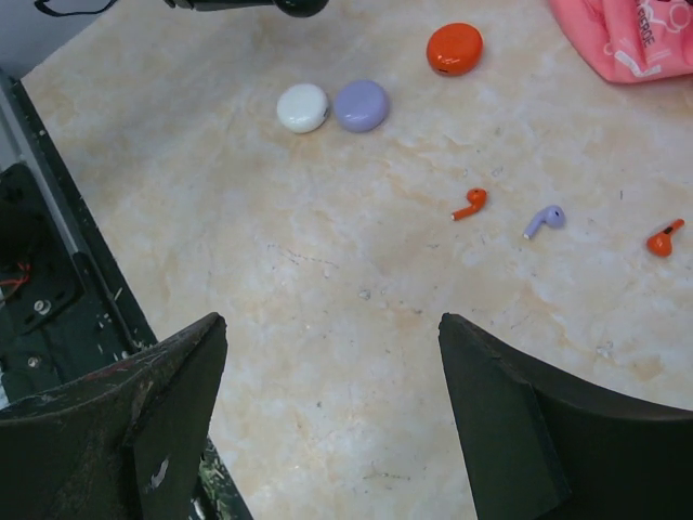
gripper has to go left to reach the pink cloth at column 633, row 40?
No

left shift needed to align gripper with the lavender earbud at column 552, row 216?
No

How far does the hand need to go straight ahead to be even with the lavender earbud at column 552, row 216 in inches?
5.8 inches

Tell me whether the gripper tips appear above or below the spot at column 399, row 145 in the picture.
Below

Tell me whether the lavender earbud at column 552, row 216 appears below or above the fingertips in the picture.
Above

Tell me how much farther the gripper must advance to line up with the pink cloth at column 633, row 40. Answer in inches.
10.1 inches

